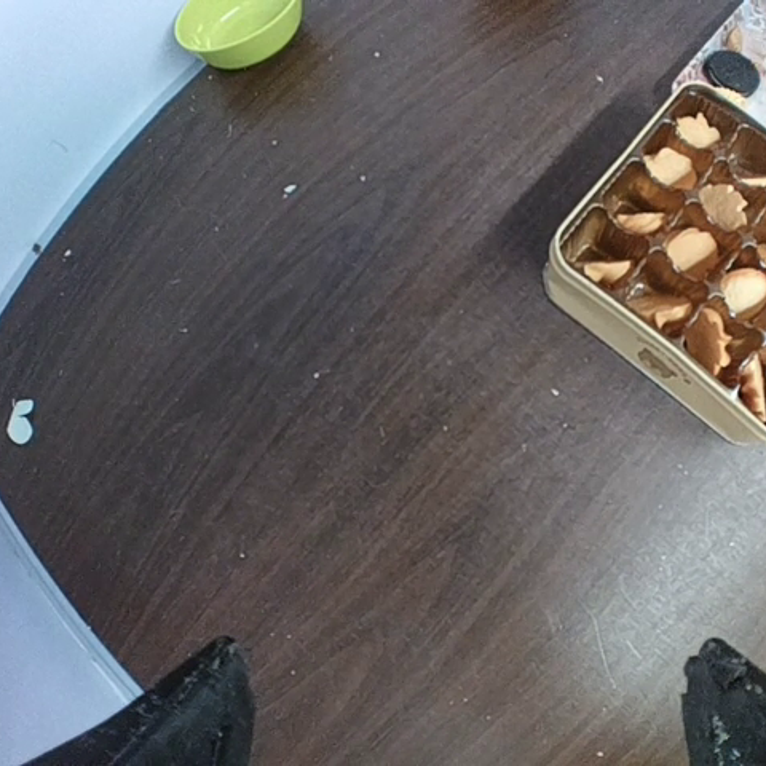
Q1. With respect to the gripper, is the white scrap located on the left or on the right?
1. right
2. left
A1. 2. left

Q2. Along the tool's pointing axis, how far past the tip is the white scrap?
1. 23.6 cm
2. 64.5 cm
3. 106.6 cm
4. 39.0 cm
A2. 1. 23.6 cm

